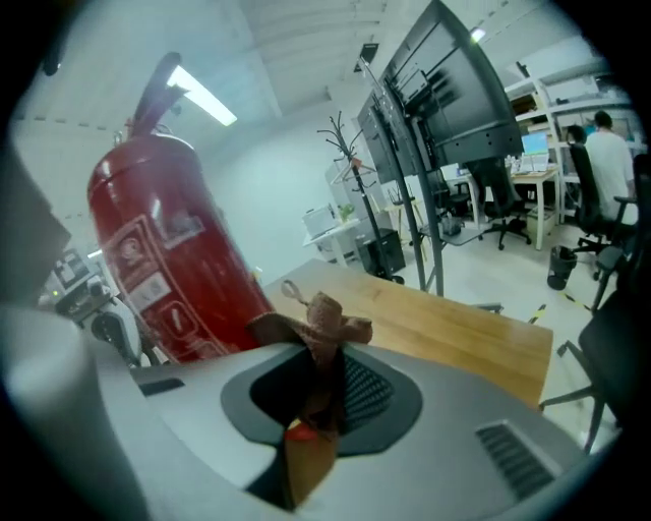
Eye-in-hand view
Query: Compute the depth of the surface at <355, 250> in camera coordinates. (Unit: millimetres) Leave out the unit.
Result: 2156
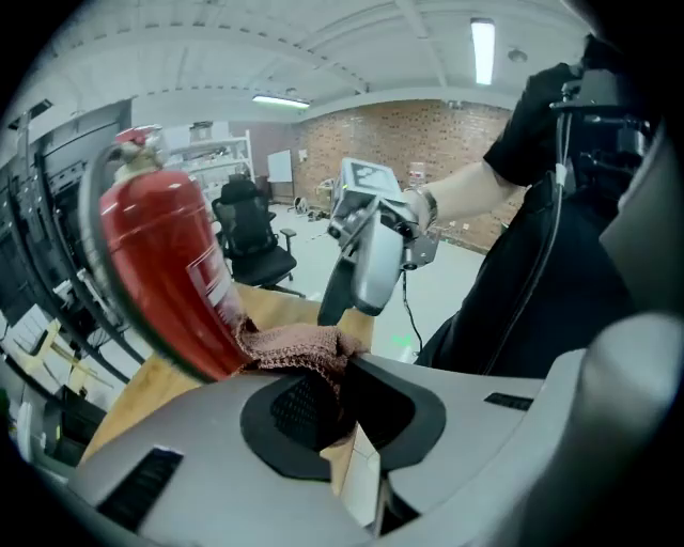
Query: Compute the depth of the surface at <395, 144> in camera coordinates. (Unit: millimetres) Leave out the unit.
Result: 2457
